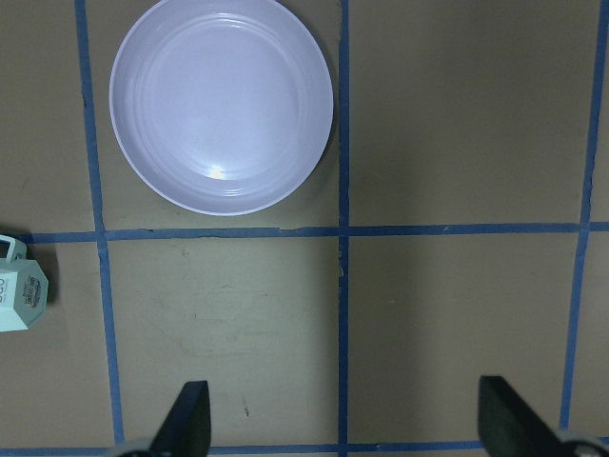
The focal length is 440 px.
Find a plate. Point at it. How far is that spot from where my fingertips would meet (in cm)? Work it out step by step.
Where the fingertips would meet: pixel (341, 388), depth ≈ 16.0 cm
Plate: pixel (221, 106), depth ≈ 41.7 cm
Ahead = object depth − fingertip depth = 41.7 − 16.0 = 25.7 cm
Right of the fingertips ≈ -9.3 cm
Down from the fingertips ≈ -17.5 cm
Total distance = √(ahead² + right² + down²) = √(25.7² + (-9.3)² + (-17.5)²) = 32.5 cm
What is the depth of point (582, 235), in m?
0.44
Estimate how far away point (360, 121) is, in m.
0.42
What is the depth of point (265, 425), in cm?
47.8
